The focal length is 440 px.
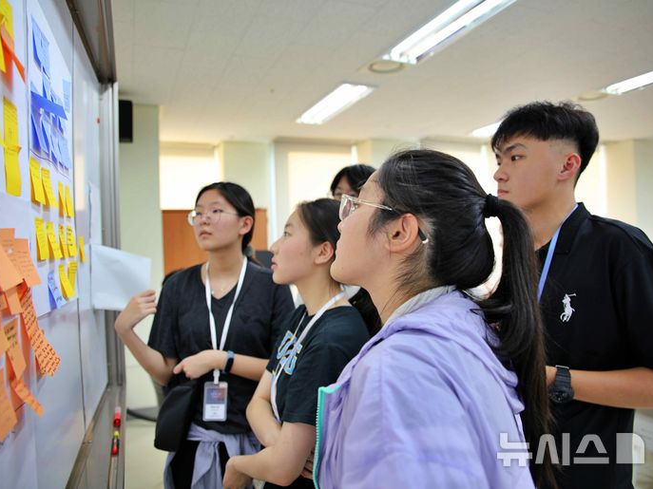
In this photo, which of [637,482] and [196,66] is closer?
[637,482]

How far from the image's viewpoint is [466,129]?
682cm

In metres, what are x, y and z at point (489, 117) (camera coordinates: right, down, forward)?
(2.23, -1.75, 6.12)

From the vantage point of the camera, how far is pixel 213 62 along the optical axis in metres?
3.92

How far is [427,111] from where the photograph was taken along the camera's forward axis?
227 inches

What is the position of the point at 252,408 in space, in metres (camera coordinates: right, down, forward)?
(-0.22, 0.49, 1.32)

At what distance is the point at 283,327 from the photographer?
1525mm

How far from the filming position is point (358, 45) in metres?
3.68

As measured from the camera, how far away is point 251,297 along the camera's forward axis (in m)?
1.67

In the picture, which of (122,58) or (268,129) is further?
(268,129)

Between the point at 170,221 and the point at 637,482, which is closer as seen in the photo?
the point at 637,482

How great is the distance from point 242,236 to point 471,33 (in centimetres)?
280

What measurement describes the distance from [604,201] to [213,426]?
919 centimetres

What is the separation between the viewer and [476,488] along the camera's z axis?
0.59 meters

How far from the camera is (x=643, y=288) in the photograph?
3.56 ft

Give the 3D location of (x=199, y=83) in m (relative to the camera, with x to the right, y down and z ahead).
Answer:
(-1.27, -1.61, 4.41)

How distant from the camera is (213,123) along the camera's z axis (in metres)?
5.85

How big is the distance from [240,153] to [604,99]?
4.95m

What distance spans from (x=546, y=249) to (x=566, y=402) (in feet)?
1.38

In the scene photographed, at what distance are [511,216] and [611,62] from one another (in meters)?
4.44

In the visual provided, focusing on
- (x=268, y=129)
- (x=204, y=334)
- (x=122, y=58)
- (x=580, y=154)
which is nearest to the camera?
(x=580, y=154)

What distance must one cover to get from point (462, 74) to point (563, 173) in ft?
11.8

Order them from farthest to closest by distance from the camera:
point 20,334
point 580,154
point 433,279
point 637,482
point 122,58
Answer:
point 122,58 > point 637,482 > point 580,154 > point 433,279 > point 20,334
